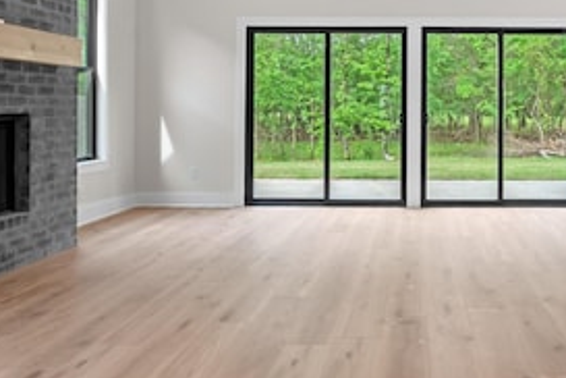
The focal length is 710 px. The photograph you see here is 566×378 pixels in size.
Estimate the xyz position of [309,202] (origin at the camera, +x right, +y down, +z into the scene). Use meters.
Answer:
(0.31, 0.13, 7.69)

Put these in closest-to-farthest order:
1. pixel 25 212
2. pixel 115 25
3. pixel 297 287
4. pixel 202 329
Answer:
1. pixel 202 329
2. pixel 297 287
3. pixel 25 212
4. pixel 115 25

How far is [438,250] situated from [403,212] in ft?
6.05

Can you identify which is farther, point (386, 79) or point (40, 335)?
point (386, 79)

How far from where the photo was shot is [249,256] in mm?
5222

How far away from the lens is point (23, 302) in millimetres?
4196

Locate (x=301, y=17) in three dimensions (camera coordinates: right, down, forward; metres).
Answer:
(0.20, -1.79, 7.42)

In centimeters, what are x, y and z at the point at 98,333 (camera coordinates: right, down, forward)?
(-81, 64, 357)

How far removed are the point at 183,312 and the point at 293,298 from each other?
0.59 metres

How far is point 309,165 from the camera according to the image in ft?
25.2

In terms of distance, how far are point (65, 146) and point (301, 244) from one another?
187 cm

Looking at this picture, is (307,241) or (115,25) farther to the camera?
(115,25)

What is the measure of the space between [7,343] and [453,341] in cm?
195

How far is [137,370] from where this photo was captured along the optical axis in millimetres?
3044

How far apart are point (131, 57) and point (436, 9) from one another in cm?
318

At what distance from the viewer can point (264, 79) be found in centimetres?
765

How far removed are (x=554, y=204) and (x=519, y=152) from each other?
66 centimetres

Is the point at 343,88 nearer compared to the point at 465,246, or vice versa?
the point at 465,246

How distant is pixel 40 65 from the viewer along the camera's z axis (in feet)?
17.2

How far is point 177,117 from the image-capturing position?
25.2 ft

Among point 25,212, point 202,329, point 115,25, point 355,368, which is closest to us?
point 355,368

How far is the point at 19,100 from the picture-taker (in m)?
5.02

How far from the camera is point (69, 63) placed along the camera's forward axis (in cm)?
530
